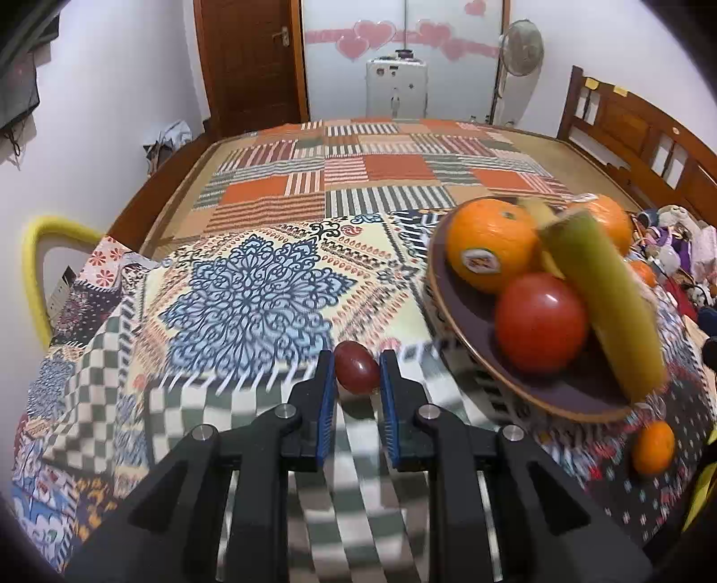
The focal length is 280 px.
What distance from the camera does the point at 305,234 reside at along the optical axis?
8.68 inches

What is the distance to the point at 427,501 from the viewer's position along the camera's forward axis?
3.66 inches

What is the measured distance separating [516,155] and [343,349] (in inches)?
42.43

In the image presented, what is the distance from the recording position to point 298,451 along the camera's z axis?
0.215 ft

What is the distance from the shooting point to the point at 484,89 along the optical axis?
1553 mm

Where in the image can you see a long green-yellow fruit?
(605, 296)

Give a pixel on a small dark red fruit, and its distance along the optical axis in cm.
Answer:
(356, 373), 11.7 cm

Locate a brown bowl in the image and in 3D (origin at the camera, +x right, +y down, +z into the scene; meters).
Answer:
[478, 324], at (0.064, 0.019, 0.139)

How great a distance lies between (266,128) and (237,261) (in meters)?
2.598

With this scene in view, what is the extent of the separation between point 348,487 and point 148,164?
6.339 feet

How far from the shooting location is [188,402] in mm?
118

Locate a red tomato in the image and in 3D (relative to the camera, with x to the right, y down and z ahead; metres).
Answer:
(540, 321), at (0.077, 0.014, 0.098)

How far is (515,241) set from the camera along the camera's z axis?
126mm

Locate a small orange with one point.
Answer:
(653, 447)

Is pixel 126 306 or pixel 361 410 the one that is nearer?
pixel 361 410

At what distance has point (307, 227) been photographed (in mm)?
226

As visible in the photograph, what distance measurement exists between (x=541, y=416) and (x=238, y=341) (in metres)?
0.181

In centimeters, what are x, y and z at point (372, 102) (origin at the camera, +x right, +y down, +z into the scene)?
(7.7, -111.8, 138.2)

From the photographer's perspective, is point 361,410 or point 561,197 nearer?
point 361,410

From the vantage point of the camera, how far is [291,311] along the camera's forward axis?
0.168m

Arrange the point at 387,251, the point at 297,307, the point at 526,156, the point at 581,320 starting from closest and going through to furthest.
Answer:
the point at 581,320, the point at 297,307, the point at 387,251, the point at 526,156

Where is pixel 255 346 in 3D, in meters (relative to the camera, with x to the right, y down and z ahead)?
(-0.062, 0.034, 0.153)

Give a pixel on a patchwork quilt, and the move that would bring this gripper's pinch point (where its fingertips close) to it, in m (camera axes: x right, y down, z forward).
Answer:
[372,180], offset (0.033, -0.308, 0.522)
